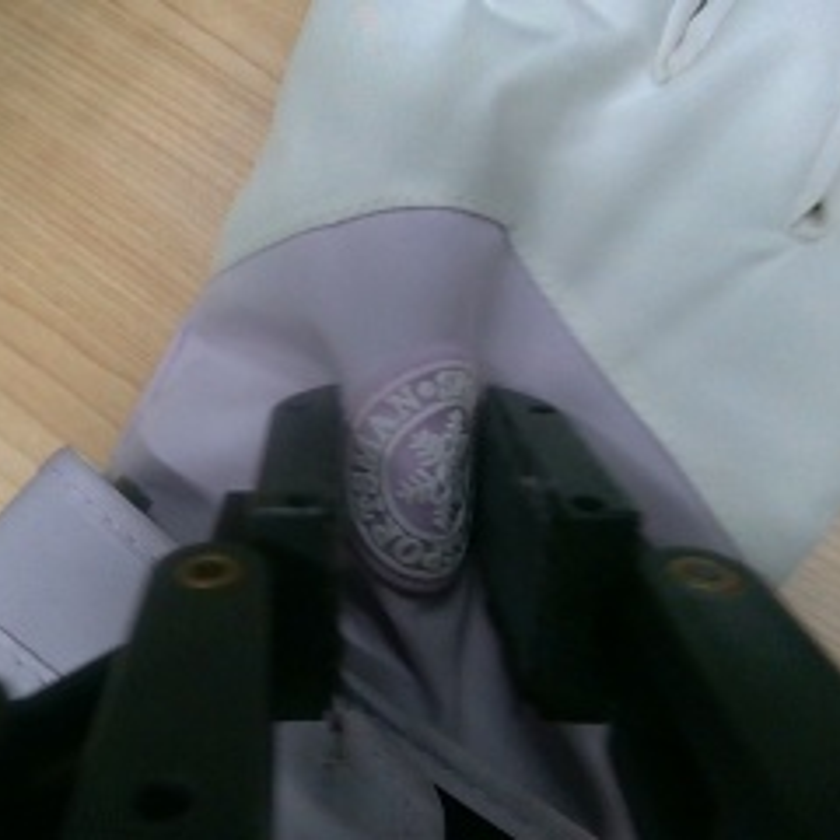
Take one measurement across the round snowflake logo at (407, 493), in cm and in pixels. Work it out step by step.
Physical size ≈ 3.0 cm
Edges: (403, 585), (414, 372)
Apparent size = √((414 - 403)² + (585 - 372)²) = 213 px
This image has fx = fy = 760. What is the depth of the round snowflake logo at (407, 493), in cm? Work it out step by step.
Depth = focal length × physical size / apparent size = 760 × 3.0 / 213 = 10.7 cm
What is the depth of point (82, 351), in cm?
17.6
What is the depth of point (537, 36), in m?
0.13
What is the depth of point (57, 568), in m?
0.10
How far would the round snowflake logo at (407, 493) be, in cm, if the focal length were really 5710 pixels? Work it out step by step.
Depth = focal length × physical size / apparent size = 5710 × 3.0 / 213 = 80.4 cm
